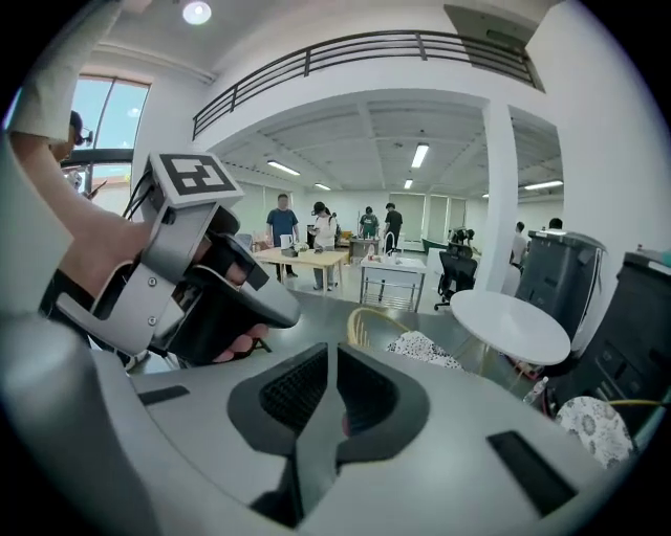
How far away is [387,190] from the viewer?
5113 mm

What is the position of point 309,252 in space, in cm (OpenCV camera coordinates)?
(-40.6, -20.8, 247.5)

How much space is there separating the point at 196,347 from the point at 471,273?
93.29 inches

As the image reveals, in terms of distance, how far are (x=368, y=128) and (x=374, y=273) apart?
245.3 centimetres

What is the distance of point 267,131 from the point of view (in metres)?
2.304

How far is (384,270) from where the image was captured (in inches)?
68.75

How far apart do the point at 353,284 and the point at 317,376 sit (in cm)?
325.9

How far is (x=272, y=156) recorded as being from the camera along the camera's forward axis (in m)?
3.320

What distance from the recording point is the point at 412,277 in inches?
64.67

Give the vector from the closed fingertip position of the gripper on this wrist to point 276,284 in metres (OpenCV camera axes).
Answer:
(-0.043, -0.038, 0.021)

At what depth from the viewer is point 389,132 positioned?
7.588ft

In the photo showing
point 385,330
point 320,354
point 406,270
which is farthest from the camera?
point 406,270

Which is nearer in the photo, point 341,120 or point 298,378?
point 298,378

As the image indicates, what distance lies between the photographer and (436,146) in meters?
2.426

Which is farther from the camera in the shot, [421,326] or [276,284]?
[421,326]

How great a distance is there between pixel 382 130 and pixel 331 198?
3207mm

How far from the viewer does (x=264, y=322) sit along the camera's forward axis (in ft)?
0.444

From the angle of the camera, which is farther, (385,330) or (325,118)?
(325,118)

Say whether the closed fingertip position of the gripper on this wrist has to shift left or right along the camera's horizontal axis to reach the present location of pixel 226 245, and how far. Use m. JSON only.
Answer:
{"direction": "left", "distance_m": 0.075}

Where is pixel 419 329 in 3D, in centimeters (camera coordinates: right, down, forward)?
(82.2, 61.8, 137.8)

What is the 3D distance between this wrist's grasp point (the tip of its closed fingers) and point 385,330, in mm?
1440

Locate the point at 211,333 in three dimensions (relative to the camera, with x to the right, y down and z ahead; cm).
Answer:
(-10.2, 5.5, 10.5)

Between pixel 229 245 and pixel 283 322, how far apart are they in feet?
0.257

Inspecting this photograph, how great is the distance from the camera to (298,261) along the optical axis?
209.1 centimetres

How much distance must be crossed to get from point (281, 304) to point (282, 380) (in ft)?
0.233

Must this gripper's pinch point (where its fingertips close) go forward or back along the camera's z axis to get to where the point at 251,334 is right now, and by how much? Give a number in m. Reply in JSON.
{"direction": "forward", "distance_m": 0.028}

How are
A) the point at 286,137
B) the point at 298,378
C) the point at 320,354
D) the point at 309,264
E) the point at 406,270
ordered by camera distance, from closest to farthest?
the point at 298,378 < the point at 320,354 < the point at 406,270 < the point at 309,264 < the point at 286,137
